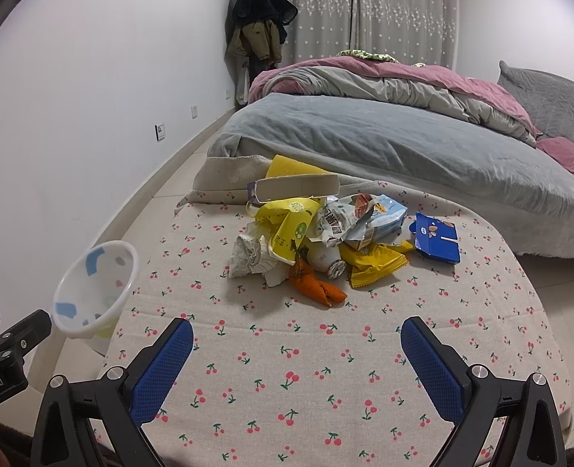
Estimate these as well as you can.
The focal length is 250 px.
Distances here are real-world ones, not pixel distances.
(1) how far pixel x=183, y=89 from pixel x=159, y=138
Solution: 44.9 cm or so.
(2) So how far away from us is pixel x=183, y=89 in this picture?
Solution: Looks like 130.9 cm.
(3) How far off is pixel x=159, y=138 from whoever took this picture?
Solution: The depth is 114.0 cm.
